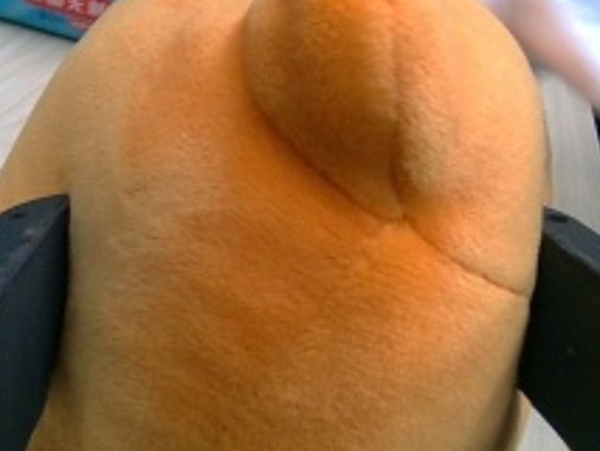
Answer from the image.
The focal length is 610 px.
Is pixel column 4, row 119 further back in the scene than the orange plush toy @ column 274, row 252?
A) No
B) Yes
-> B
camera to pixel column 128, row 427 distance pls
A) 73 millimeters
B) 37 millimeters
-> A
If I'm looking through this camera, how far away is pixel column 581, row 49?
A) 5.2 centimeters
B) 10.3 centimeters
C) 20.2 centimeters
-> B
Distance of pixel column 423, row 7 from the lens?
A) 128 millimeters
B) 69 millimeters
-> B
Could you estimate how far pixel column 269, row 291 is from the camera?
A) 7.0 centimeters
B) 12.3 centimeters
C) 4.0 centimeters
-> A
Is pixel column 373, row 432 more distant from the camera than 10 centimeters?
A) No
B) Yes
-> A
